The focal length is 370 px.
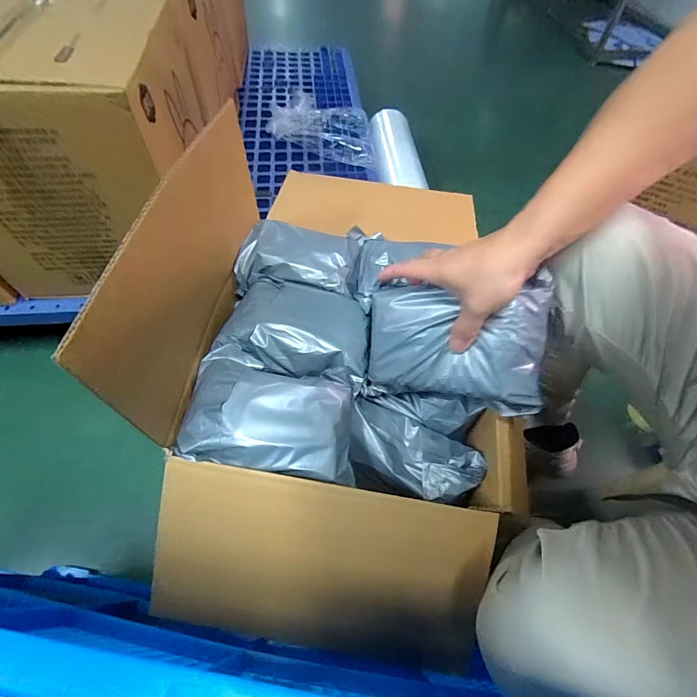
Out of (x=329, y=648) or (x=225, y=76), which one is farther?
(x=225, y=76)

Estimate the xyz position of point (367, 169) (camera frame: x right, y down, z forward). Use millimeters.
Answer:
(55, -507, 1045)

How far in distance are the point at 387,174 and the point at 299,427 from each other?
0.910m

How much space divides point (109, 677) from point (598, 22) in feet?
9.671

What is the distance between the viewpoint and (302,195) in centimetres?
62.7

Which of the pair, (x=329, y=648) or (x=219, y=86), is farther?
(x=219, y=86)

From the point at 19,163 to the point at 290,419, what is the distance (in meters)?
0.507

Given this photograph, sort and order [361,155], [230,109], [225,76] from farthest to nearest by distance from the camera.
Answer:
1. [361,155]
2. [225,76]
3. [230,109]

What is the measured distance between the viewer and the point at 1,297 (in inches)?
26.79

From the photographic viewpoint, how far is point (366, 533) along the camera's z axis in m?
0.358

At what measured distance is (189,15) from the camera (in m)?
0.719

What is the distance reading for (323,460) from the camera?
37.6cm

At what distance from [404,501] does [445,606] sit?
118mm

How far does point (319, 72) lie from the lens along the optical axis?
133.4cm

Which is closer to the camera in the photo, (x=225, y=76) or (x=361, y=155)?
(x=225, y=76)

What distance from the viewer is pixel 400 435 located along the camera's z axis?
1.485ft

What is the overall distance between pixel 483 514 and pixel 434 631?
13.4cm

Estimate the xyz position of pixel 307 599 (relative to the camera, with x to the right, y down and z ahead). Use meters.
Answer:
(-0.042, 0.252, 0.370)

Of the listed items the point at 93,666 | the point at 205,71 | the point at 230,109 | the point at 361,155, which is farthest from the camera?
the point at 361,155

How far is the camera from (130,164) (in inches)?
20.36

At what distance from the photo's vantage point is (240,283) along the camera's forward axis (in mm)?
501

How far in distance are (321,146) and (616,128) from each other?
0.926 m

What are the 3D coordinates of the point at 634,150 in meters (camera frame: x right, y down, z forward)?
(0.217, -0.151, 0.280)
